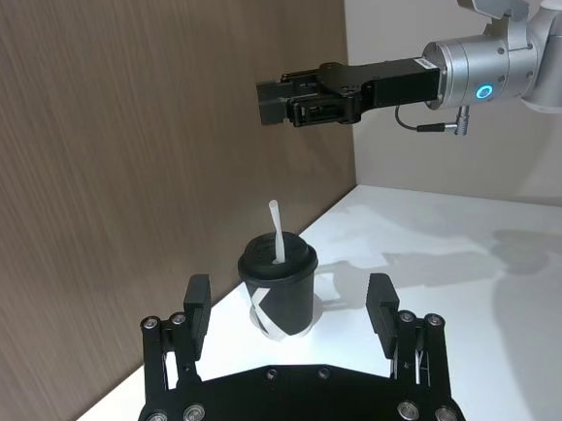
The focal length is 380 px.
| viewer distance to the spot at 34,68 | 31.3 cm |
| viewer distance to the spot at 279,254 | 41.6 cm |
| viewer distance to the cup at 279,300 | 41.3 cm |
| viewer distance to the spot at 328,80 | 31.3 cm |
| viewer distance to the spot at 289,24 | 58.8 cm |
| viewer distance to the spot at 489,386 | 36.5 cm |
